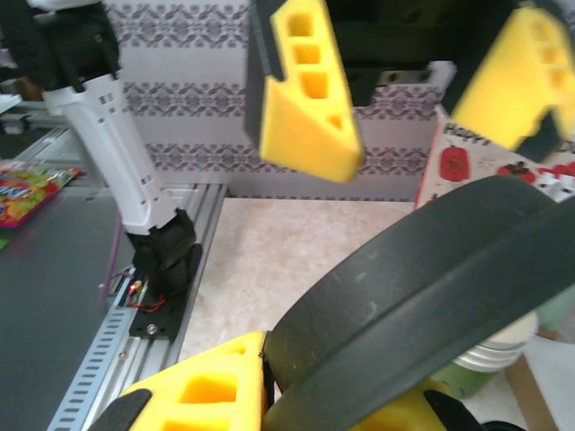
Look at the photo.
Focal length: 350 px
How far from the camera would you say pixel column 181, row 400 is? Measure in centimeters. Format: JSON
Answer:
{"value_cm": 6.2}
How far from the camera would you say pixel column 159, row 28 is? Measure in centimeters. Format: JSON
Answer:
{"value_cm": 62.8}
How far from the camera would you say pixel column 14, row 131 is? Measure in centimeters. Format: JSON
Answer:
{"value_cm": 111.6}
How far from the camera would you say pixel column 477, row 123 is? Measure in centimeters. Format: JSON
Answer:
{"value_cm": 17.2}
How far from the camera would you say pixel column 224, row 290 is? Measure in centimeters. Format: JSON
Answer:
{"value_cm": 58.5}
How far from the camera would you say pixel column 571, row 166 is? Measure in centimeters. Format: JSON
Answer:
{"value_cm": 47.5}
